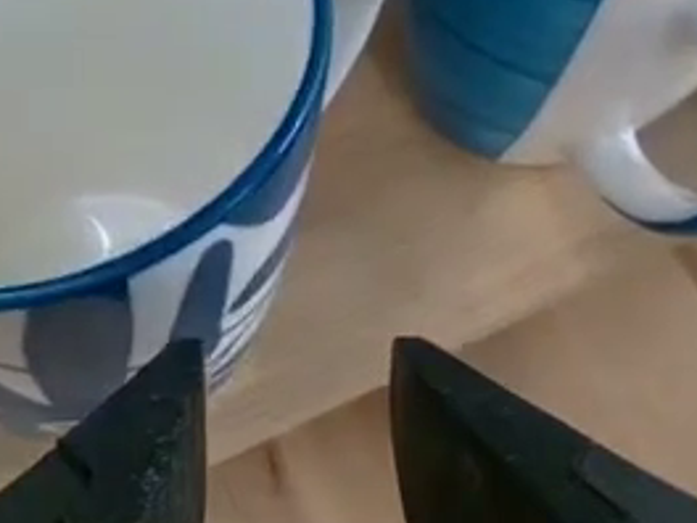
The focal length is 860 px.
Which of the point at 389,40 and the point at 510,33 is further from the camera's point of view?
the point at 389,40

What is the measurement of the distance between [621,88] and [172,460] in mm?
136

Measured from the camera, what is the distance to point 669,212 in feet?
0.590

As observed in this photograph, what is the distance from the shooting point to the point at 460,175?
0.229 metres

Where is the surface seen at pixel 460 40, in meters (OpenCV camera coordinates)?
(0.023, -0.046, 0.183)

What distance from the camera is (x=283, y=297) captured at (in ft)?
0.683

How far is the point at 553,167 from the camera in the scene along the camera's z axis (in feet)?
0.765

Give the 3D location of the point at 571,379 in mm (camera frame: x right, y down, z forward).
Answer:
(62, 33, 257)

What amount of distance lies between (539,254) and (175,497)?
6.41 inches

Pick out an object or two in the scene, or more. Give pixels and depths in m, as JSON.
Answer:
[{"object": "blue-rimmed white mug", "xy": [1, 99], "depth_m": 0.144}]

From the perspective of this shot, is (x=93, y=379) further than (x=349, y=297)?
No

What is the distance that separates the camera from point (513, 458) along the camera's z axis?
77 millimetres

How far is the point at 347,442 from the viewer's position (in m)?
0.241

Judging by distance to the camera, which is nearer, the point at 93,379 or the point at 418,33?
the point at 93,379

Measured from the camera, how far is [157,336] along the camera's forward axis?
115 mm

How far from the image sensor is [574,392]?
0.839 ft

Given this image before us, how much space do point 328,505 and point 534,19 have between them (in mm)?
135
